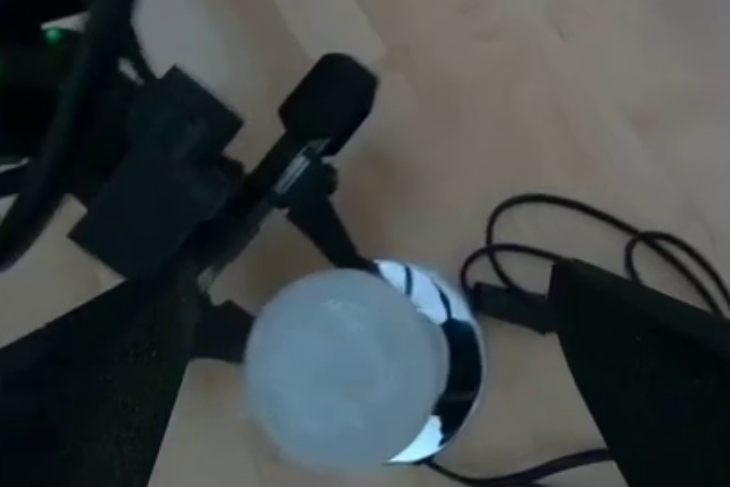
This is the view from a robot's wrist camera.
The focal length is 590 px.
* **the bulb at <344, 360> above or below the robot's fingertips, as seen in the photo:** below
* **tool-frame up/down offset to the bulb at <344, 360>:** down by 5cm
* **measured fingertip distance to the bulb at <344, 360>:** 7cm
